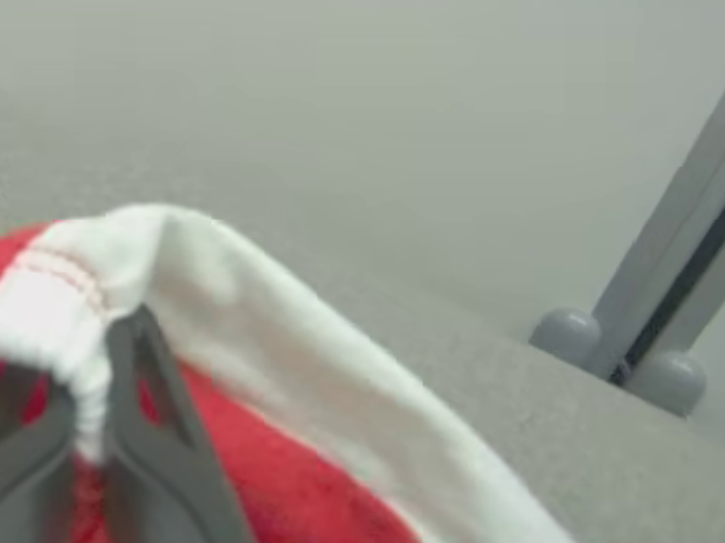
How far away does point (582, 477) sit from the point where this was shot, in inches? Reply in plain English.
Roughly 11.6in.

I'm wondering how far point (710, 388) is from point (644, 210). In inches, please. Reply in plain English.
It comes to 5.3in.

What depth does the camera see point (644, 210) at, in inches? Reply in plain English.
That's 23.8in.

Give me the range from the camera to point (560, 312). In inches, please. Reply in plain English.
That's 25.3in.

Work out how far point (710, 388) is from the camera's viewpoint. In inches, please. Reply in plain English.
Looks like 25.3in.

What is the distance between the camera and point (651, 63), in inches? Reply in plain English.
It's about 22.3in away.

